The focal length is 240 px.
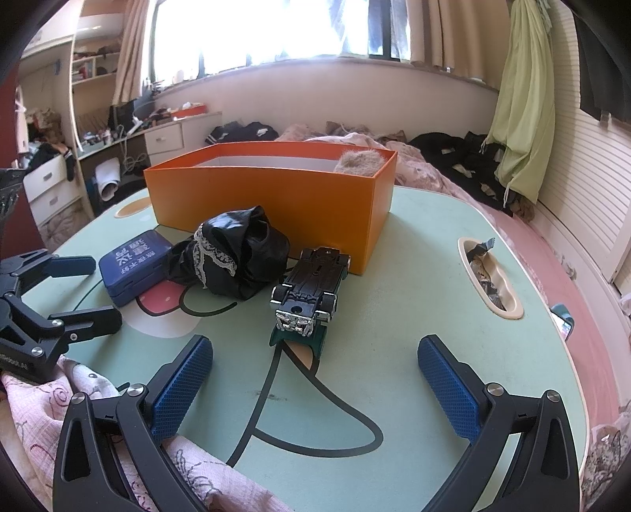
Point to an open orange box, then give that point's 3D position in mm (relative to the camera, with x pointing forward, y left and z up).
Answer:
(268, 197), at (167, 31, 50)

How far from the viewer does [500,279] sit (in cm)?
17.2

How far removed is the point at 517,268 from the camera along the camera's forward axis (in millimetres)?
195

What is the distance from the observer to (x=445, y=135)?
3.306 feet

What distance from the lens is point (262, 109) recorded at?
4.222 ft

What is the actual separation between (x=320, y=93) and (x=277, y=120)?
12.57 inches

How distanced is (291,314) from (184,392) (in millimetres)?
62

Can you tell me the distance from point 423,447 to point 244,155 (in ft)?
1.167

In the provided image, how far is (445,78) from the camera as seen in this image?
0.836 meters

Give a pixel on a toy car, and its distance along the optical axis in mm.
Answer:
(312, 284), 132 mm

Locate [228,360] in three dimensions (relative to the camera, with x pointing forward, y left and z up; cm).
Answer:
(12.2, 4.6, -5.1)

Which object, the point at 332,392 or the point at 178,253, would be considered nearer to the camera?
the point at 332,392

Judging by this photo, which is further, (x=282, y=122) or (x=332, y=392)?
(x=282, y=122)

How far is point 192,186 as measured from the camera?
19.0 cm

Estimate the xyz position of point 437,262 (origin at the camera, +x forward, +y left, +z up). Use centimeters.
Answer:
(19.9, -11.2, 0.5)

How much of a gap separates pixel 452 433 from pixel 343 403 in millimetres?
61

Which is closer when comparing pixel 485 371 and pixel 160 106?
pixel 485 371

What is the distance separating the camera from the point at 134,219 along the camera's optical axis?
26.4cm

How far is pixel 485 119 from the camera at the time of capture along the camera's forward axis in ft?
2.833
